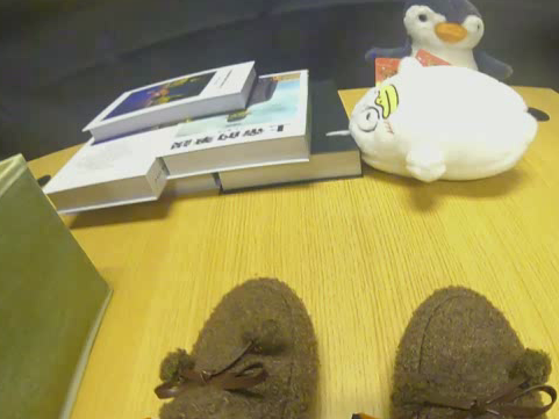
3D dist the surface at (438, 189) to the surface at (170, 158)	0.288 meters
the surface at (438, 189) distance from viewpoint	0.372 meters
distance from camera to the surface at (170, 158)	0.409 meters
